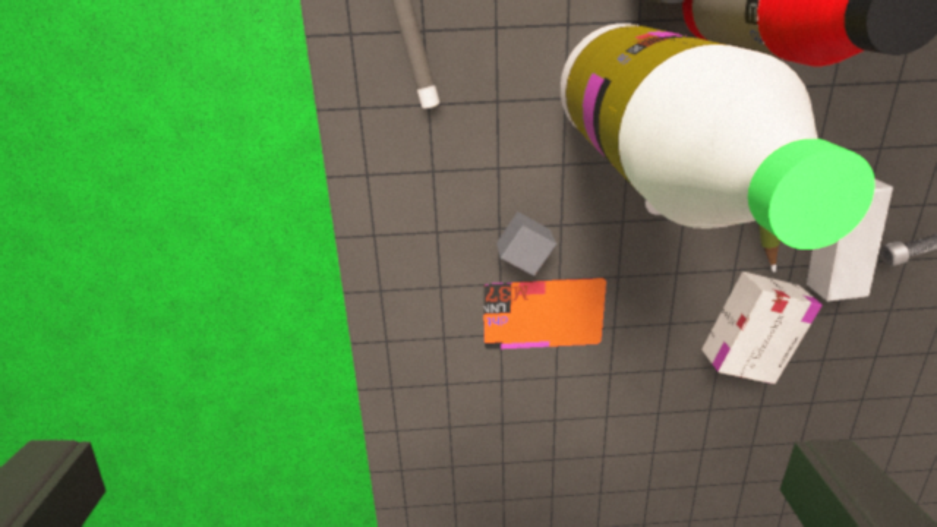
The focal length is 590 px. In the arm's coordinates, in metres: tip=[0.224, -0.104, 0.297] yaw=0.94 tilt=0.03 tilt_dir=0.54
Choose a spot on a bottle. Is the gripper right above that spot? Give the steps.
Bottle: at (713, 135)
Where the gripper would land: (436, 98)
Gap right in the picture ≈ 0.091 m
Gap up in the picture ≈ 0.017 m, after correcting for the viewing angle (in raw pixels, the point is below the landing spot)
Picture right, in the arm's axes = (cos(yaw), sin(yaw)) = (cos(0.94), sin(0.94)) = (0.590, 0.808)
Picture up, in the arm's axes = (-sin(yaw), cos(yaw)) = (-0.808, 0.590)
Move = gap right × picture right + gap up × picture up = 0.091 × (0.590, 0.808) + 0.017 × (-0.808, 0.590) = (0.040, 0.084) m
Goal = tip + move = (0.224, -0.104) + (0.040, 0.084) = (0.264, -0.020) m
Length of the move = √(0.040² + 0.084²) = 0.093 m
Lined up (within 0.02 m)? 0.093 ≥ 0.02, so no
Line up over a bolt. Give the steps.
Bolt: at (908, 249)
Where the gripper would land: (436, 98)
Gap right in the picture ≈ 0.322 m
Gap up in the picture ≈ -0.099 m
Picture right, in the arm's axes = (cos(yaw), sin(yaw)) = (cos(0.94), sin(0.94)) = (0.590, 0.808)
Picture up, in the arm's axes = (-sin(yaw), cos(yaw)) = (-0.808, 0.590)
Move = gap right × picture right + gap up × picture up = 0.322 × (0.590, 0.808) + (-0.099) × (-0.808, 0.590) = (0.270, 0.202) m
Goal = tip + move = (0.224, -0.104) + (0.270, 0.202) = (0.494, 0.098) m
Length of the move = √(0.270² + 0.202²) = 0.337 m
Lined up to begin with (within 0.02 m)? 0.337 ≥ 0.02, so no
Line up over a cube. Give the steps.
Cube: at (526, 243)
Where the gripper would land: (436, 98)
Gap right in the picture ≈ 0.056 m
Gap up in the picture ≈ -0.087 m
Picture right, in the arm's axes = (cos(yaw), sin(yaw)) = (cos(0.94), sin(0.94)) = (0.590, 0.808)
Picture up, in the arm's axes = (-sin(yaw), cos(yaw)) = (-0.808, 0.590)
Move = gap right × picture right + gap up × picture up = 0.056 × (0.590, 0.808) + (-0.087) × (-0.808, 0.590) = (0.103, -0.006) m
Goal = tip + move = (0.224, -0.104) + (0.103, -0.006) = (0.327, -0.110) m
Length of the move = √(0.103² + (-0.006)²) = 0.103 m
Lined up to begin with (within 0.02 m)? 0.103 ≥ 0.02, so no
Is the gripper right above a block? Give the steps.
Block: at (851, 253)
Where the gripper would land: (436, 98)
Gap right in the picture ≈ 0.269 m
Gap up in the picture ≈ -0.094 m
Picture right, in the arm's axes = (cos(yaw), sin(yaw)) = (cos(0.94), sin(0.94)) = (0.590, 0.808)
Picture up, in the arm's axes = (-sin(yaw), cos(yaw)) = (-0.808, 0.590)
Move = gap right × picture right + gap up × picture up = 0.269 × (0.590, 0.808) + (-0.094) × (-0.808, 0.590) = (0.235, 0.162) m
Goal = tip + move = (0.224, -0.104) + (0.235, 0.162) = (0.459, 0.058) m
Length of the move = √(0.235² + 0.162²) = 0.285 m
Lined up (within 0.02 m)? 0.285 ≥ 0.02, so no
